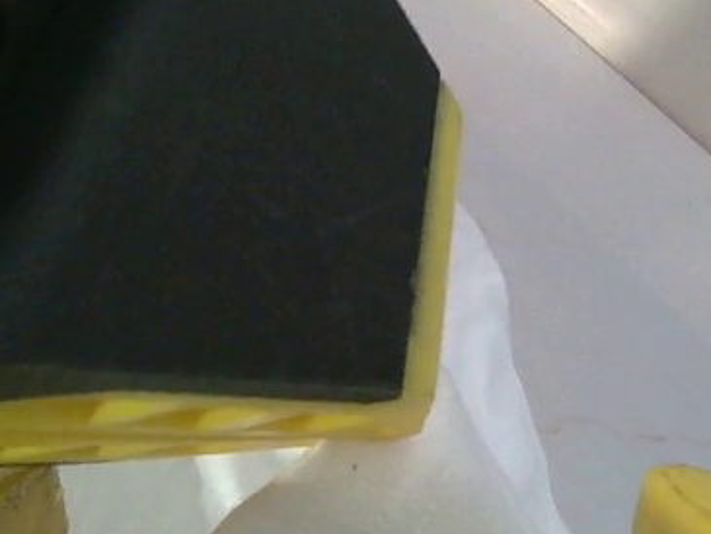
(1) Give me the range from the camera to the spot at (548, 275). Use millimeters.
Solution: 400 mm.
(2) Looking at this photo, what's the depth of the spot at (538, 267) in millimeters?
Solution: 401 mm.
(3) For this image, determine the depth of the spot at (480, 312). Use millimeters.
Solution: 357 mm.
